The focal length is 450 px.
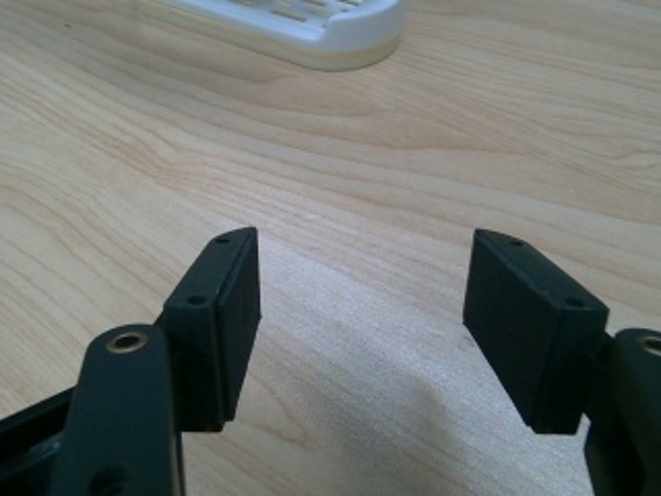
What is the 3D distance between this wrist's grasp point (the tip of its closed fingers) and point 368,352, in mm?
30

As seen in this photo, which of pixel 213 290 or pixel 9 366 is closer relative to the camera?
pixel 213 290

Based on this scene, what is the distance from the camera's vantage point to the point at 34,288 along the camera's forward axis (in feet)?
0.478

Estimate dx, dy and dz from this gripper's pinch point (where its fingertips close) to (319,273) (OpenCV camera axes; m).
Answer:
(-0.012, 0.002, 0.035)

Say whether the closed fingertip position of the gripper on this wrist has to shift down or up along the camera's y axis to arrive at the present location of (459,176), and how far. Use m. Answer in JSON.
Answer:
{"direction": "up", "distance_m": 0.034}

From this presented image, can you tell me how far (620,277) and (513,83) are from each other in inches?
4.16

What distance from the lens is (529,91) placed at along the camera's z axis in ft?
0.662

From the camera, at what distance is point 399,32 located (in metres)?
0.217

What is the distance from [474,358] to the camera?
129 mm

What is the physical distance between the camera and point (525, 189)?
0.547 ft

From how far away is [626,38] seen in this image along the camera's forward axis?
22.7 centimetres

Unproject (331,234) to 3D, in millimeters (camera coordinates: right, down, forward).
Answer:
(0, -5, 156)

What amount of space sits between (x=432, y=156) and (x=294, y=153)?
5.5cm

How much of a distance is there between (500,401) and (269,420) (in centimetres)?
6.3

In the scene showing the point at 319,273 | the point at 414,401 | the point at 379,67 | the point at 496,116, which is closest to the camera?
the point at 414,401

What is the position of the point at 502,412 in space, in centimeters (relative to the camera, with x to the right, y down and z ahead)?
(4.6, 4.4, 12.0)

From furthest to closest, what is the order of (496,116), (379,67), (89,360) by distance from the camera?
1. (379,67)
2. (496,116)
3. (89,360)

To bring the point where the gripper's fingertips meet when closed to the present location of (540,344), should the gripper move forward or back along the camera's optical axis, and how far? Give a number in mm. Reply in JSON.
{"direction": "back", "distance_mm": 38}

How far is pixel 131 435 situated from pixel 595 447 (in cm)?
6.5

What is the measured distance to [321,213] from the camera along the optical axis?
16.2cm

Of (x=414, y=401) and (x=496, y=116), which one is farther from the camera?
(x=496, y=116)

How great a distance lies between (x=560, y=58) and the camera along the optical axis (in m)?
0.217

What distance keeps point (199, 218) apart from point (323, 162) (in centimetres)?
5.3

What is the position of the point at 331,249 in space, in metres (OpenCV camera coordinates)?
(0.000, 0.000, 0.153)

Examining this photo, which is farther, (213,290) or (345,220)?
(345,220)

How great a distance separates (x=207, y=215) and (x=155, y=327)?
9.7 cm

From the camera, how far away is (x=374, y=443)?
0.382 ft
